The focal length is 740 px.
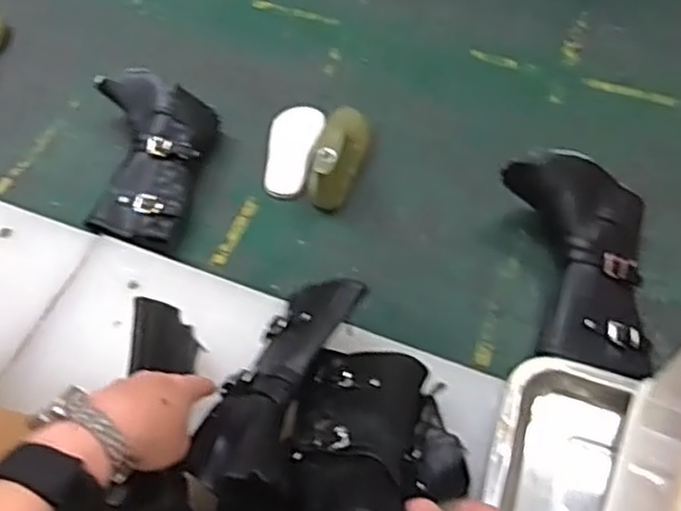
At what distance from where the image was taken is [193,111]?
2.610ft

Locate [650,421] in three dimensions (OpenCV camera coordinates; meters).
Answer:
(0.229, 0.121, 0.577)

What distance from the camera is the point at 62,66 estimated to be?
907 millimetres

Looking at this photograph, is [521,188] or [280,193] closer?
[521,188]

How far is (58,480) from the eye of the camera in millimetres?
361

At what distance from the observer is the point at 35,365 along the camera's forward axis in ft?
2.121

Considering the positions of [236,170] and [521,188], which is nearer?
[521,188]

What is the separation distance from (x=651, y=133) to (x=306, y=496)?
1.965 feet

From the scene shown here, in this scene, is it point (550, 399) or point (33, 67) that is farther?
point (33, 67)

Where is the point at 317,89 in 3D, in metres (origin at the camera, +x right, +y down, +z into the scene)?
(-0.029, -0.203, 0.881)

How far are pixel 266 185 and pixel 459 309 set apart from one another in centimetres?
24.7

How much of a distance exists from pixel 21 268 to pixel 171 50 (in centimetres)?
36.7

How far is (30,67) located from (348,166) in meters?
0.450

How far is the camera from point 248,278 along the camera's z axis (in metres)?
0.742

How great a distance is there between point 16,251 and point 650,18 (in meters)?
0.802

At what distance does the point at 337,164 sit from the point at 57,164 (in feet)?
1.068

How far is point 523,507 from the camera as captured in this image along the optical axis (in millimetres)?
568

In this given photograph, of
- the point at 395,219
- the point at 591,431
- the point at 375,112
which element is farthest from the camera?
the point at 375,112

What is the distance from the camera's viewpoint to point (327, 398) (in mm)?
565

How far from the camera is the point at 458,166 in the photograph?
819mm

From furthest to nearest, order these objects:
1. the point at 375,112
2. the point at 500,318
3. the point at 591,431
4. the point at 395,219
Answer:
the point at 375,112 > the point at 395,219 > the point at 500,318 > the point at 591,431

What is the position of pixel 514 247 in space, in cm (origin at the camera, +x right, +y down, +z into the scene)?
(17.2, -1.1, 75.2)

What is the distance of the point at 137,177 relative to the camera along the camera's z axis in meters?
0.761
